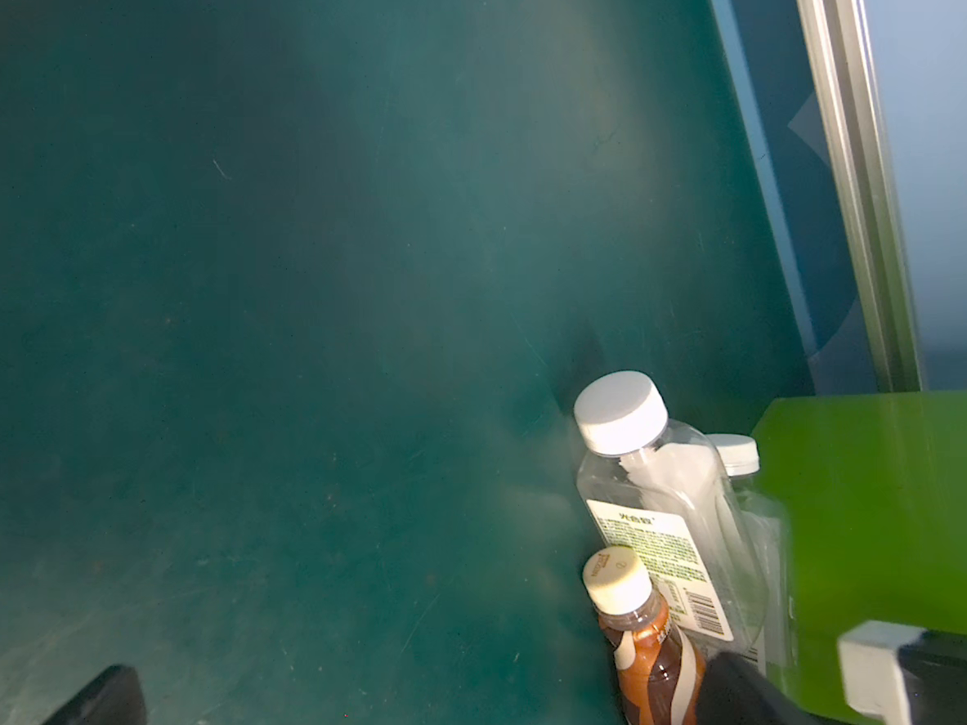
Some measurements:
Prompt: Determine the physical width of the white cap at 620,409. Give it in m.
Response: 0.040 m

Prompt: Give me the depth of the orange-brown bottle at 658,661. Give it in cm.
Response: 26.7 cm

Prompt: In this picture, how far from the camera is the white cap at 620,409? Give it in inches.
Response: 10.0 in

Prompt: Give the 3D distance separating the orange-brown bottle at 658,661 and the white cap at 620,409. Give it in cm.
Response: 11.9 cm

